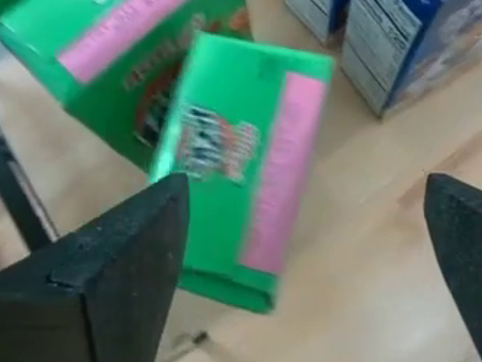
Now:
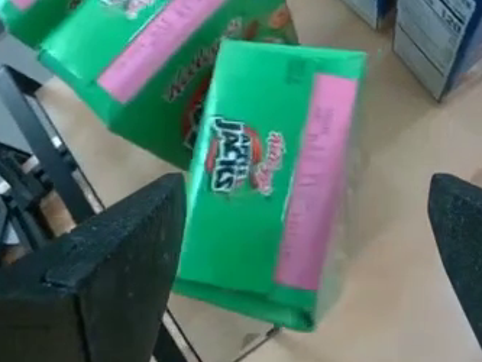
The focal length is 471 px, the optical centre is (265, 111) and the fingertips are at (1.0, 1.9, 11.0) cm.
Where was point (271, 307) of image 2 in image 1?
[233, 288]
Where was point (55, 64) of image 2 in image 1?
[13, 39]
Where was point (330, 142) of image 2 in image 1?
[299, 137]
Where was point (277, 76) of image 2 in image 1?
[249, 70]
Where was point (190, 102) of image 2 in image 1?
[147, 92]
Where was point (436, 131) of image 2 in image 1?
[375, 145]
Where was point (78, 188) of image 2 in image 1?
[15, 180]
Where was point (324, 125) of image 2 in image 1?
[293, 120]
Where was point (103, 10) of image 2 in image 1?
out of view
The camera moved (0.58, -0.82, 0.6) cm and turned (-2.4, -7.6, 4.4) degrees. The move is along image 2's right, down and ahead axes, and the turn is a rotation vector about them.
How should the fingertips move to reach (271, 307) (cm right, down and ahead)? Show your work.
In image 1: (233, 288)
Lens distortion: small
Without the rotation = (233, 288) rotated by (2.4, 7.6, -4.4) degrees = (308, 266)
Parallax in y = 266 − 307 = -41 px
Pixels from centre = 266 − 111 = 155 px
Depth = (focal length × move down − pixels from centre × move ahead) / parallax = (471 × (-0.82) − 155 × 0.6) / (-41) = (-386.22 − 93) / (-41) = -479.22 / (-41) = 11.7 cm
Right of the camera = (x − centre x) × depth / focal length = (271 − 265) × 11.7 / 471 = 0.1 cm
Down from the camera = (y − centre y) × depth / focal length = (307 − 111) × 11.7 / 471 = 4.9 cm
From the fingertips = (right, down, depth) − fingertips = (0.1, 4.9, 11.7) − (1.0, 1.9, 11.0) = (-0.9, 3.0, 0.7) cm
Between the fingers? no
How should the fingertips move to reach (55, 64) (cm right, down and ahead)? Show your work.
In image 1: (13, 39)
Lens distortion: small
Without the rotation = (13, 39) rotated by (2.4, 7.6, -4.4) degrees = (82, 40)
Parallax in x = 82 − 55 = 27 px
Pixels from centre = 82 − 265 = -183 px
Depth = (focal length × move right − pixels from centre × move ahead) / parallax = (471 × 0.58 − (-183) × 0.6) / 27 = (273.18 − (-109.8)) / 27 = 382.98 / 27 = 14.2 cm
Right of the camera = (x − centre x) × depth / focal length = (55 − 265) × 14.2 / 471 = -6.3 cm
Down from the camera = (y − centre y) × depth / focal length = (64 − 111) × 14.2 / 471 = -1.4 cm
From the fingertips = (right, down, depth) − fingertips = (-6.3, -1.4, 14.2) − (1.0, 1.9, 11.0) = (-7.3, -3.3, 3.2) cm
Between the fingers? no
